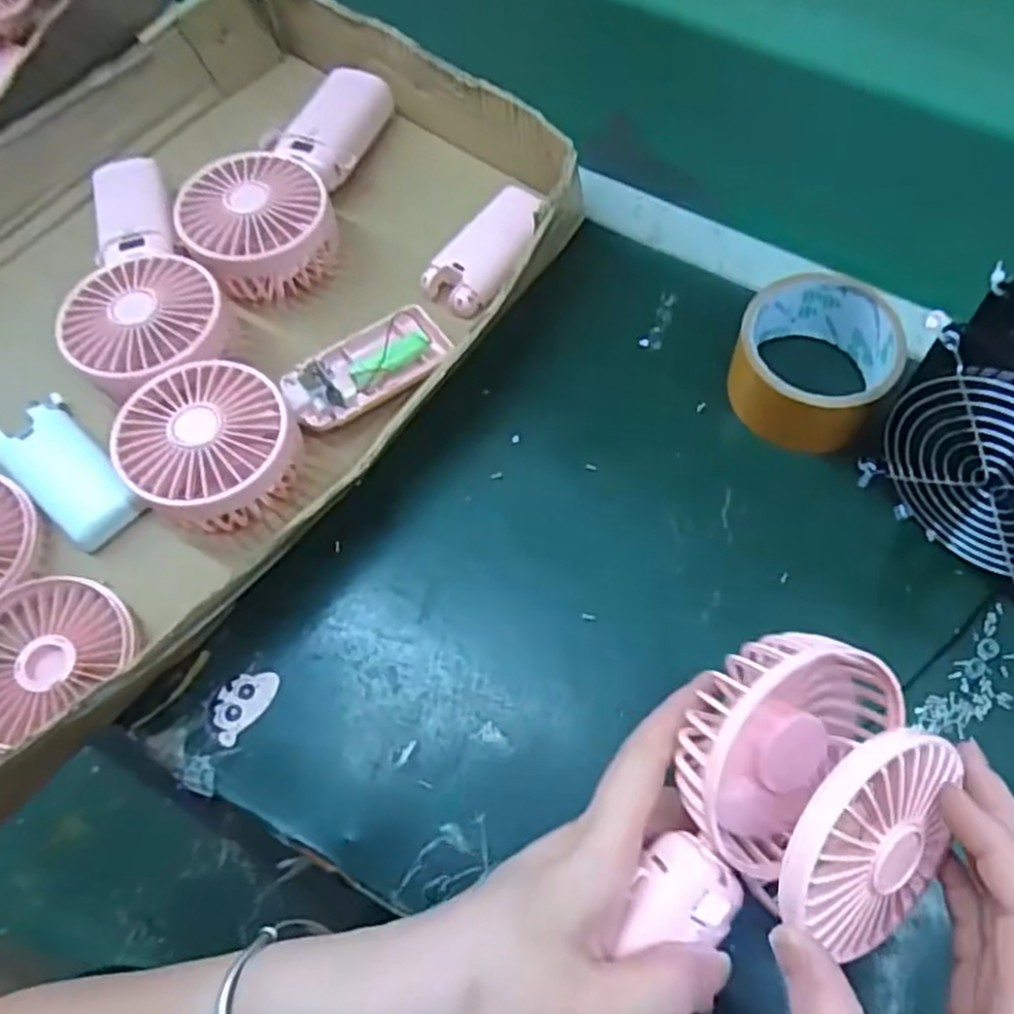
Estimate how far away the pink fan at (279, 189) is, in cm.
46.1
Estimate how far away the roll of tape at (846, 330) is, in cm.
41.3
